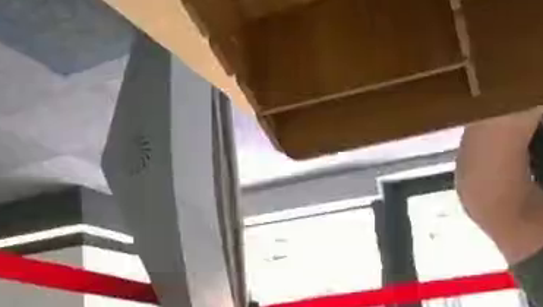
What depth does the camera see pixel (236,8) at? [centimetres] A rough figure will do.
approximately 33cm
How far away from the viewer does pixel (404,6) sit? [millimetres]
approximately 311mm
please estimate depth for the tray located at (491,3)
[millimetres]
approximately 324mm
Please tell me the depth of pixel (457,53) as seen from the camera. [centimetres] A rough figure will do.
approximately 29cm
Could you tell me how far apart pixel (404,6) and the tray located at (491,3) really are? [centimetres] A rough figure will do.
approximately 4cm
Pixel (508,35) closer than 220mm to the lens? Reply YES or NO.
NO
